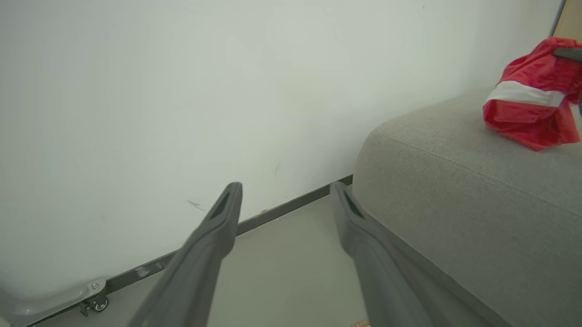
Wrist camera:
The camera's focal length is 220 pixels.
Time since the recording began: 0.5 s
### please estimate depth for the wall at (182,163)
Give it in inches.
22.8 in.

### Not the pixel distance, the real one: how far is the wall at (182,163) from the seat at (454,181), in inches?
23.8 in.

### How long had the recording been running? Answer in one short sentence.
The recording had been running for 0.5 s.

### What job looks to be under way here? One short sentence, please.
Something made of fabric seems to be being handled on a padded grey surface.

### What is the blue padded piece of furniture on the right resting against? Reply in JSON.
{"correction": "The padded piece of furniture on the right is grey, not blue.", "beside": "a pale wall"}

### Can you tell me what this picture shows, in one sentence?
Two dark gripper fingers point towards a pale wall and a light floor, with a red and white fabric item on a grey upholstered piece of furniture to the right.

